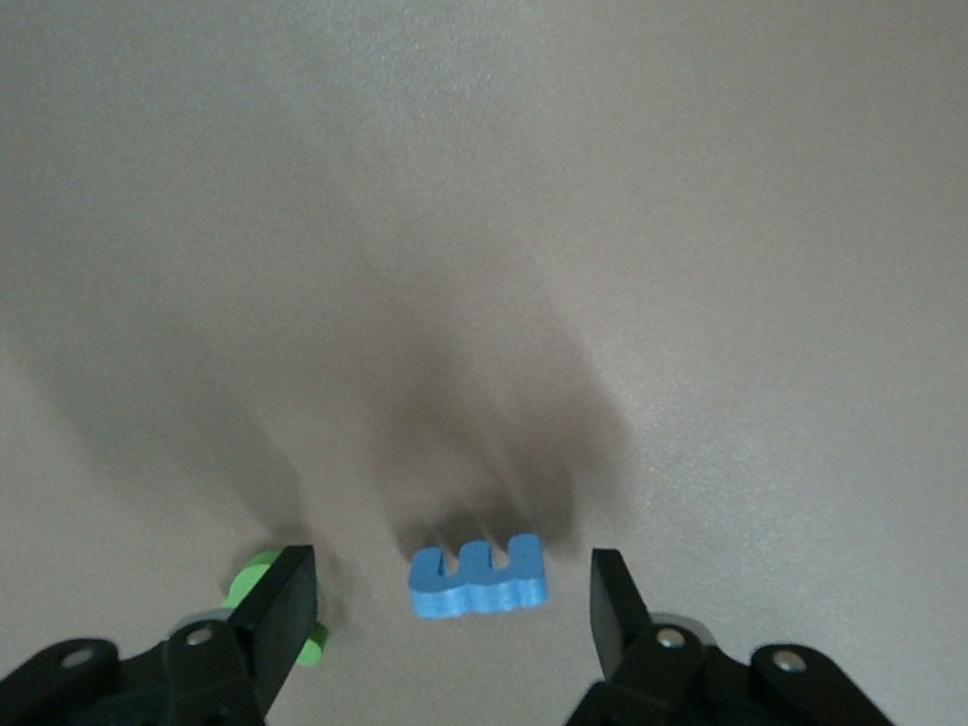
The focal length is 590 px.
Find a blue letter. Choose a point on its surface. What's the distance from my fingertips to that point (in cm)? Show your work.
Where the fingertips would meet: pixel (452, 591), depth ≈ 16.4 cm
Blue letter: pixel (477, 577), depth ≈ 14.7 cm
Forward = object depth − fingertip depth = 14.7 − 16.4 = -1.7 cm
Right of the fingertips ≈ 0.7 cm
Down from the fingertips ≈ -1.0 cm
Total distance = √(forward² + right² + down²) = √((-1.7)² + 0.7² + (-1.0)²) = 2.1 cm
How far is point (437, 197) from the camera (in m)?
0.15
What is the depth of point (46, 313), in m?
0.16
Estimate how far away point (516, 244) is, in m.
0.15
